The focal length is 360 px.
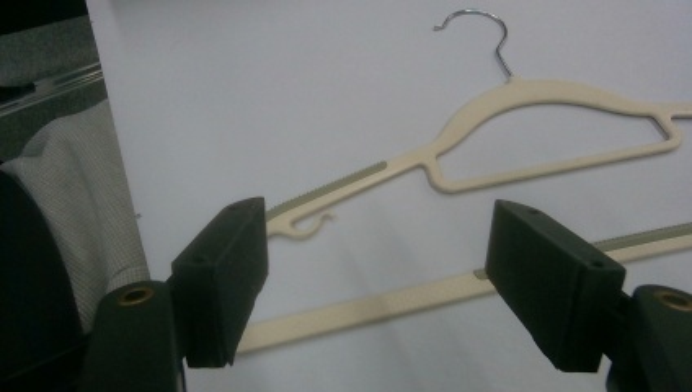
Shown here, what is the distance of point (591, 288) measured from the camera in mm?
67

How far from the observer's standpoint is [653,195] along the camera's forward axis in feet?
0.66

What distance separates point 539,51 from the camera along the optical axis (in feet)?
0.84

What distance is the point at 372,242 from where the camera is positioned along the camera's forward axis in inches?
7.63

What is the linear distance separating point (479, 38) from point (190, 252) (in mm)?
268

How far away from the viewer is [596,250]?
2.84 inches

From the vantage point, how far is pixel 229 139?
23.1 centimetres

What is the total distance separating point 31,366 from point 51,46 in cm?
138.5

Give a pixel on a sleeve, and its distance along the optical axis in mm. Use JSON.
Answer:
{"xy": [80, 203], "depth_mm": 273}

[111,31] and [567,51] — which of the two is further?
[111,31]

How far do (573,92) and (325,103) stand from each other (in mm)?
166

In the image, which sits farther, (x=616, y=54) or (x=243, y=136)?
(x=616, y=54)

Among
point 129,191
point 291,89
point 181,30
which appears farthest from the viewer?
point 181,30

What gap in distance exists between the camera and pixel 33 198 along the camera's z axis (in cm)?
27.4

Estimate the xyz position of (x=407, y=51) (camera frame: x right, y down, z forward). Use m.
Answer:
(0.046, -0.107, 0.262)

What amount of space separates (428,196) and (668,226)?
0.13m

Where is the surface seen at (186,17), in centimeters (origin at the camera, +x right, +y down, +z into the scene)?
(-13.1, -14.8, 29.1)

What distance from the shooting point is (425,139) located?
0.22 meters
